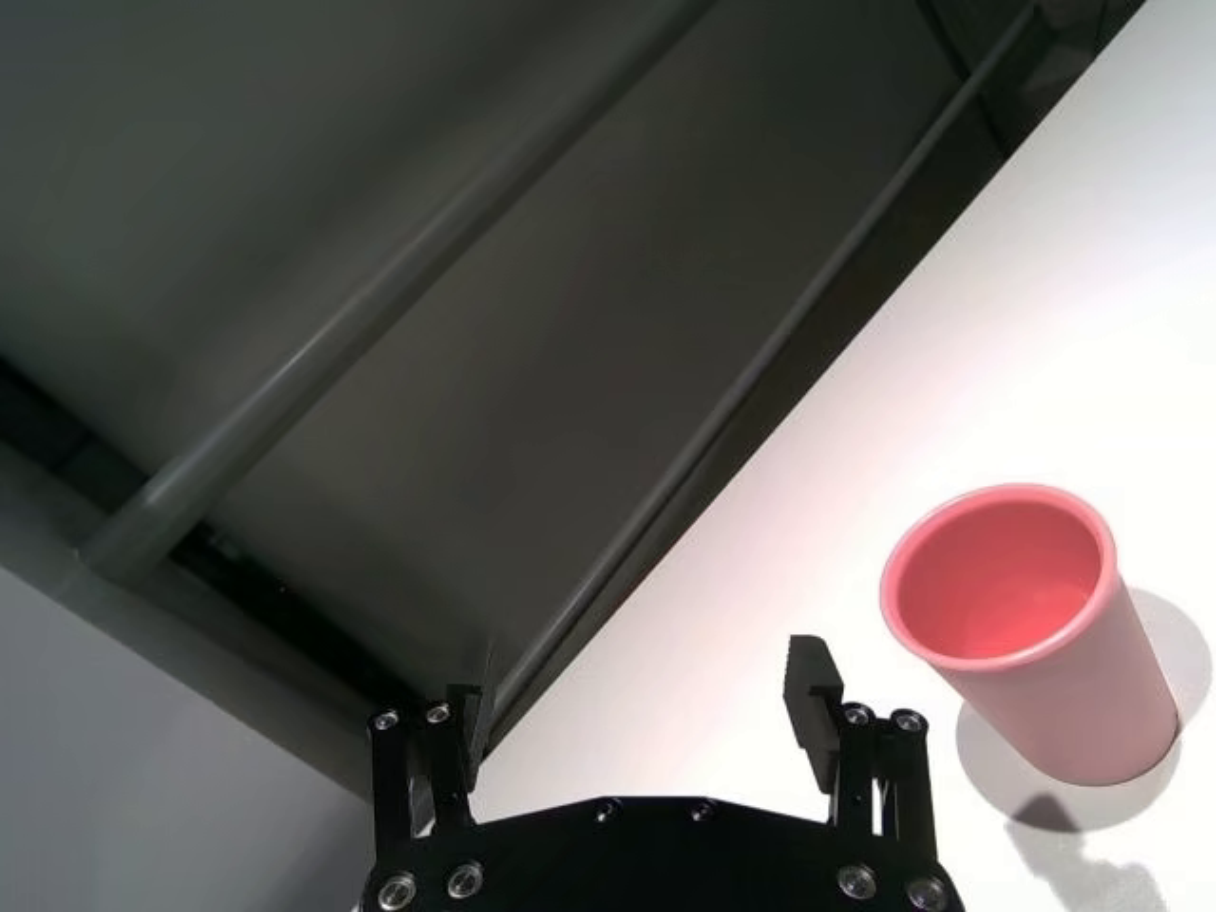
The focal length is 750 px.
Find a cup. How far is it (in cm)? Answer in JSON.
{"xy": [1002, 588], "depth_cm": 25.3}
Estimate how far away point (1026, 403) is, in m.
0.374
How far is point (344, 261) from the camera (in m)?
0.818
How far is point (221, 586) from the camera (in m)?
0.794
